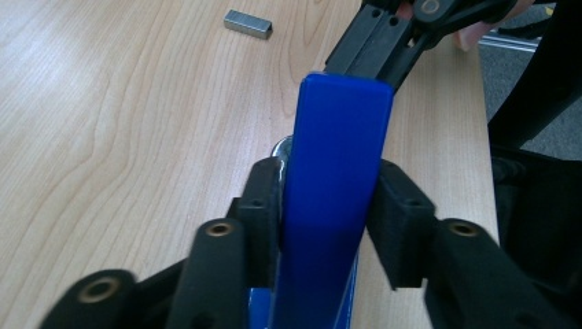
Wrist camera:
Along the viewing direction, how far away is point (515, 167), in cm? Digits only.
29.1
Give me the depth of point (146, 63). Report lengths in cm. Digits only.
21.7
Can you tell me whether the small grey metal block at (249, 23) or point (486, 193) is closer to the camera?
point (486, 193)
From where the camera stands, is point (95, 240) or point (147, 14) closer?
point (95, 240)
